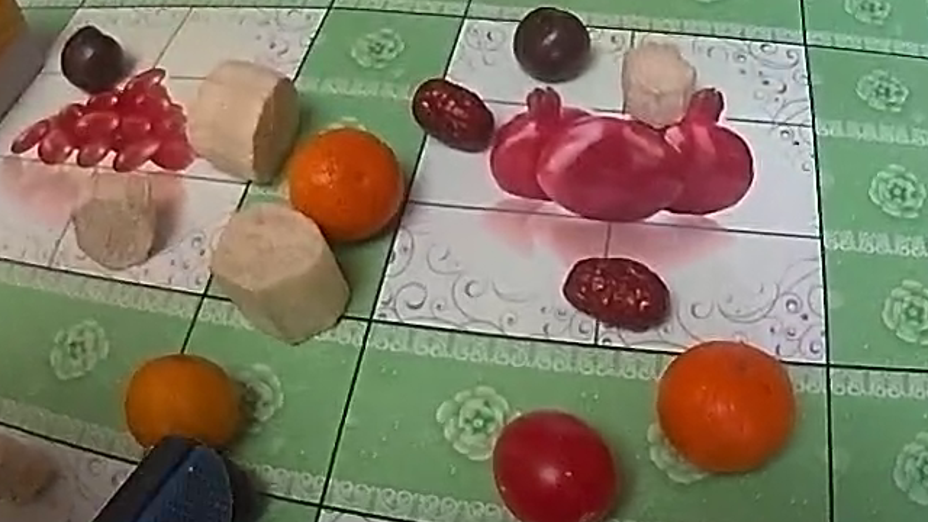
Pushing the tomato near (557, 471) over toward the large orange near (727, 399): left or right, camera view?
right

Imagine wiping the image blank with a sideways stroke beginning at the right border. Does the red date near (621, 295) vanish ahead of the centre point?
yes

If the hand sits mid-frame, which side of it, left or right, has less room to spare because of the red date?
right

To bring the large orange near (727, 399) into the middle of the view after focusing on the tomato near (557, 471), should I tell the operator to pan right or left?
right

